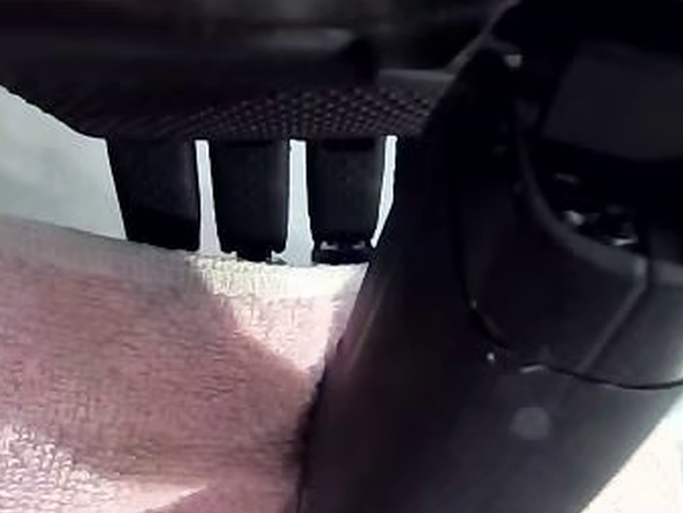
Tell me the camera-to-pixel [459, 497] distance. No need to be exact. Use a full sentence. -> Pixel [459, 497] appears at a camera distance of 3 inches.
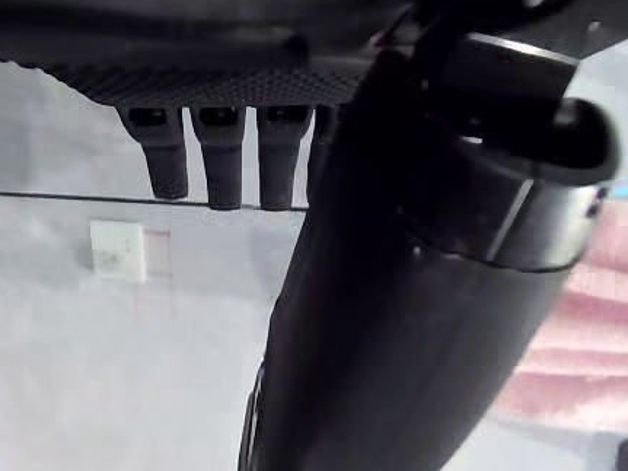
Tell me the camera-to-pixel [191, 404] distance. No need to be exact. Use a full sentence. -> Pixel [191, 404] appears at a camera distance of 26 inches.
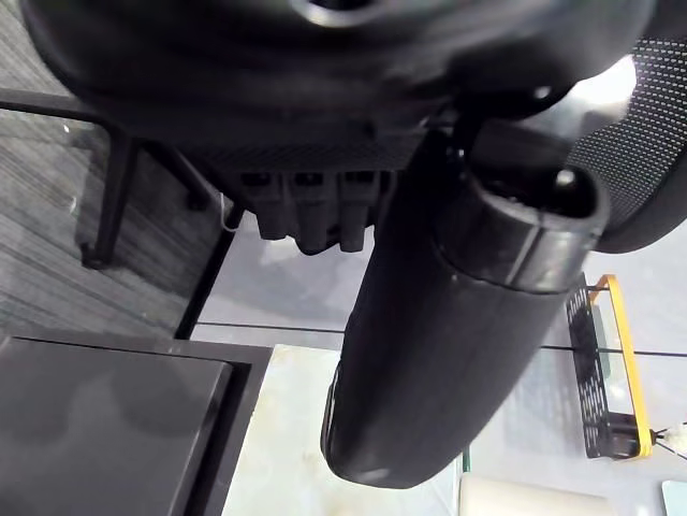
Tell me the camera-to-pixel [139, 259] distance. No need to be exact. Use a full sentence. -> Pixel [139, 259] appears at a camera distance of 35 inches.
